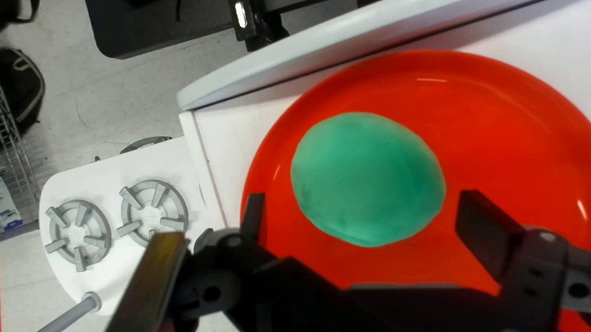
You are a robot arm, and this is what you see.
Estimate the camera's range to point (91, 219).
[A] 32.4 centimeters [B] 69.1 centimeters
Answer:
[B]
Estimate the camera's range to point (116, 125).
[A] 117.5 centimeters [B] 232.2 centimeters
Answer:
[A]
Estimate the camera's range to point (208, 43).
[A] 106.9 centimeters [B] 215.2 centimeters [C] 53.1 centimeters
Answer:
[A]
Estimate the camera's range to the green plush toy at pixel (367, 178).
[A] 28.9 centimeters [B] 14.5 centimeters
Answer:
[B]
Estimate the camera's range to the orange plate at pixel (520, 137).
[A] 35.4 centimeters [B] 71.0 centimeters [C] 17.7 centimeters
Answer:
[C]
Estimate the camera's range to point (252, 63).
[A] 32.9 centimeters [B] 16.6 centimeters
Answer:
[B]
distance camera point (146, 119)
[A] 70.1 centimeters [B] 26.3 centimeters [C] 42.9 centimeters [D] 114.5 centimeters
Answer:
[D]
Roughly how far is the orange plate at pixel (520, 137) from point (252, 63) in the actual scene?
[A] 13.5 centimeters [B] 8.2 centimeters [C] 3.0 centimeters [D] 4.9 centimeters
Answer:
[A]
